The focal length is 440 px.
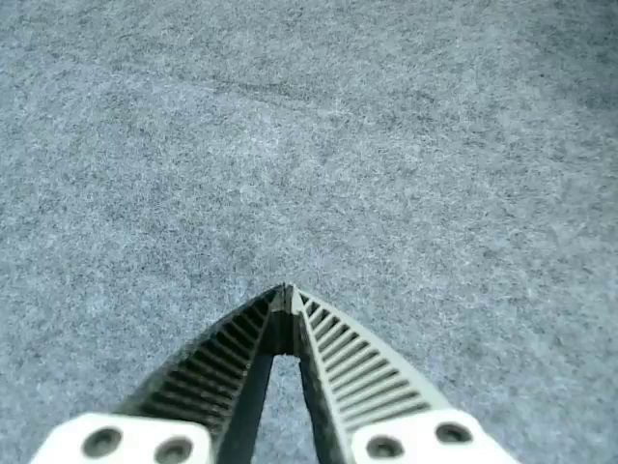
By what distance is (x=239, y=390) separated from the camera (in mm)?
89

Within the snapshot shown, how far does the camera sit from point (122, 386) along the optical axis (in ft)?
0.49

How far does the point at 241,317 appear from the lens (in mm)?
109

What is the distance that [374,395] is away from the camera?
0.09 meters

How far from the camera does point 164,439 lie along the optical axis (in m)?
0.07

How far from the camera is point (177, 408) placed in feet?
0.28

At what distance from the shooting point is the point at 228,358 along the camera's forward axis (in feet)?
0.32

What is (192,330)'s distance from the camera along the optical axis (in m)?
0.15
